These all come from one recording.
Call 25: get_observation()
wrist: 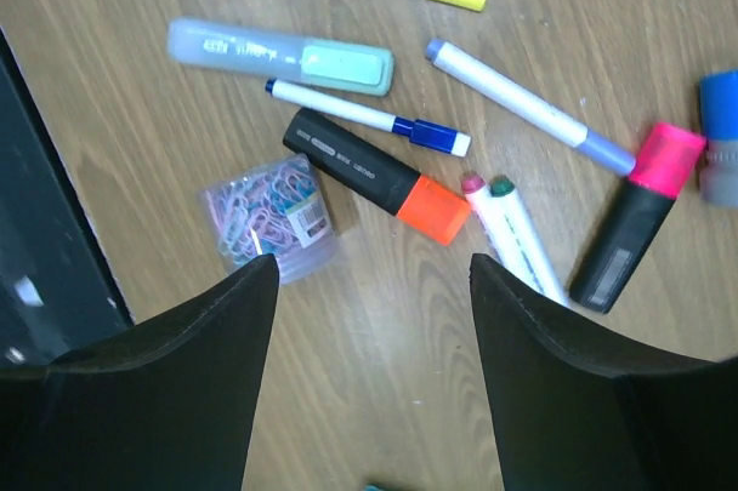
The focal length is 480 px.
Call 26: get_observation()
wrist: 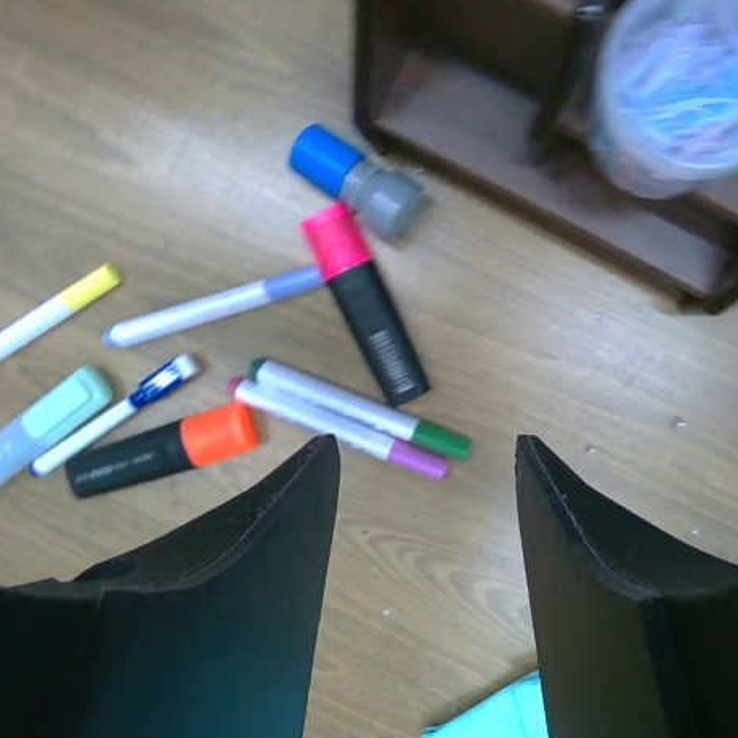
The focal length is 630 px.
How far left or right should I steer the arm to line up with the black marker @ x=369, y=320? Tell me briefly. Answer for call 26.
Looks like 33 millimetres to the left.
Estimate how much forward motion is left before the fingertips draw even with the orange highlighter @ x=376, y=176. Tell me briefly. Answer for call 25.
I'd say 90 millimetres.
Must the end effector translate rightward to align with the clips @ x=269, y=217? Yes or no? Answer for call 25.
No
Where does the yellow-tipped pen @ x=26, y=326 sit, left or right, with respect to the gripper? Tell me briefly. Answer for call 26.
Left, judging by the image.
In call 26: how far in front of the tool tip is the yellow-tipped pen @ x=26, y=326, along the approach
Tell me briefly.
Approx. 154 millimetres.
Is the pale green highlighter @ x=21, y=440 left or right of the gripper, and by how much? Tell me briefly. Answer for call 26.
About 223 millimetres to the left, I think.
